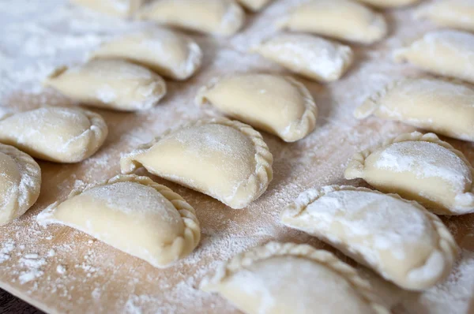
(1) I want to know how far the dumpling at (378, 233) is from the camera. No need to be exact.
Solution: 29 centimetres
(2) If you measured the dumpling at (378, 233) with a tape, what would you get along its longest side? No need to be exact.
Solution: 7 centimetres
